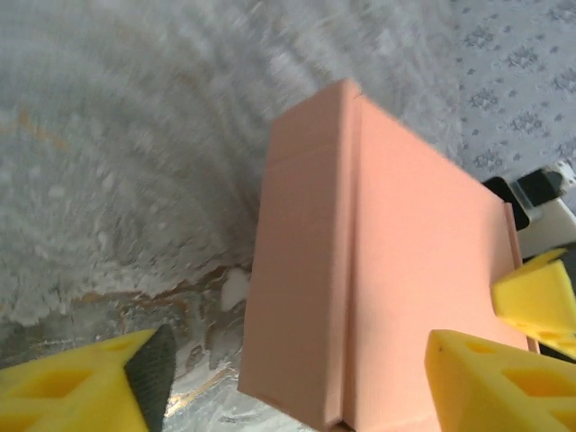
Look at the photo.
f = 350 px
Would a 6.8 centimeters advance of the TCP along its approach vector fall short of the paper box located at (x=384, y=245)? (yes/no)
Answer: No
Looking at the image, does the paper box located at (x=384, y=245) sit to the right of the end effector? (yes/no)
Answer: Yes
